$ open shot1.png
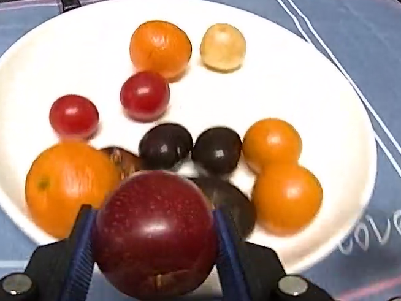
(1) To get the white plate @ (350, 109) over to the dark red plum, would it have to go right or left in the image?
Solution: left
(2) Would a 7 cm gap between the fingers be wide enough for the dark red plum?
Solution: yep
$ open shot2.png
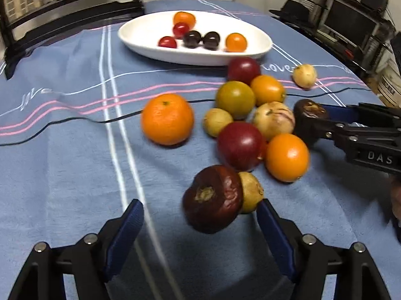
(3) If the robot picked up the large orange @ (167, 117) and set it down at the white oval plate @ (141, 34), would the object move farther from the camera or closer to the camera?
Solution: farther
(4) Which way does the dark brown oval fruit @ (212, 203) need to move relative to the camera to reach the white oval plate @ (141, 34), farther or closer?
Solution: farther
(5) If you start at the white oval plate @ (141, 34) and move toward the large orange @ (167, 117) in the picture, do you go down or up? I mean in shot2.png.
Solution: down
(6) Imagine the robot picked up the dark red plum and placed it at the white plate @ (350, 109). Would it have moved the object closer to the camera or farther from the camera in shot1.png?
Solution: farther
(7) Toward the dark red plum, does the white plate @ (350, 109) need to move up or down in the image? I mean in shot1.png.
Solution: down
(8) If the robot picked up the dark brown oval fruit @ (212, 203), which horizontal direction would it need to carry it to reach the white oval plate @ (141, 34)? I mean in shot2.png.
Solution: left
